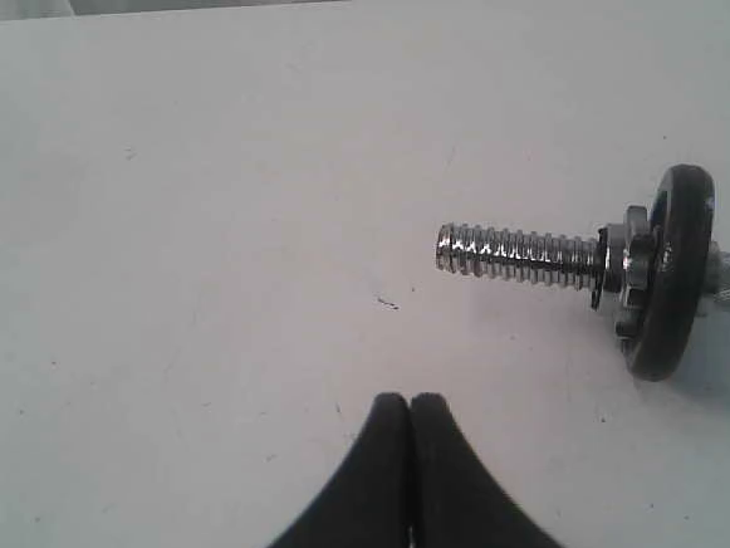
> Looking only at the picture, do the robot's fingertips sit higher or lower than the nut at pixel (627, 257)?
Lower
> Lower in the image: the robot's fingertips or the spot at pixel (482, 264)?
The robot's fingertips
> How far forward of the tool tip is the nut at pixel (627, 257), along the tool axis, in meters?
About 0.118 m
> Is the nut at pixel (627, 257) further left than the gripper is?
No
